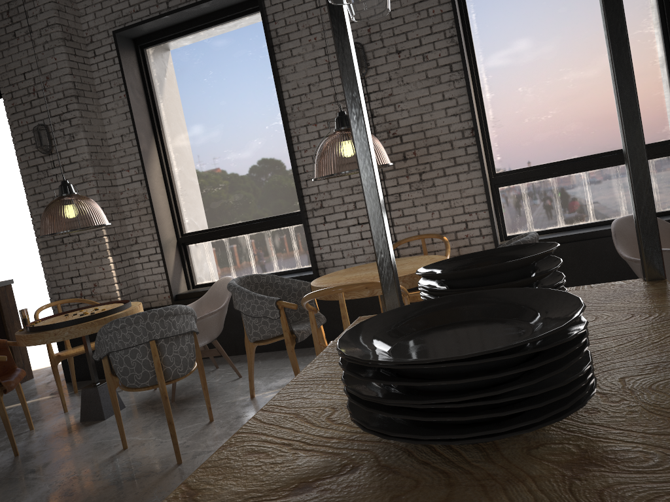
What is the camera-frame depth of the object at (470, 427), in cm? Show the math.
Edges: (349, 418), (590, 398)
Real size across the view ≈ 30.9 cm
Size in pixels = √((590 - 349)² + (418 - 398)²) = 242 px
Focal length ≈ 580 px
Distance = focal length · real size / size in pixels = 580 · 30.9 / 242 = 74.1 cm
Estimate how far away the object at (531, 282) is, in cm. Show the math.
Edges: (419, 291), (565, 277)
Real size across the view ≈ 26.8 cm
Size in pixels = √((565 - 419)² + (291 - 277)²) = 147 px
Distance = focal length · real size / size in pixels = 580 · 26.8 / 147 = 105.7 cm
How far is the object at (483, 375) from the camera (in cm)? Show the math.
Edges: (345, 391), (592, 364)
Real size across the view ≈ 31.7 cm
Size in pixels = √((592 - 345)² + (391 - 364)²) = 248 px
Distance = focal length · real size / size in pixels = 580 · 31.7 / 248 = 74.1 cm
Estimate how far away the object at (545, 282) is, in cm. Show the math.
Edges: (419, 290), (565, 280)
Real size across the view ≈ 26.9 cm
Size in pixels = √((565 - 419)² + (290 - 280)²) = 146 px
Distance = focal length · real size / size in pixels = 580 · 26.9 / 146 = 106.9 cm
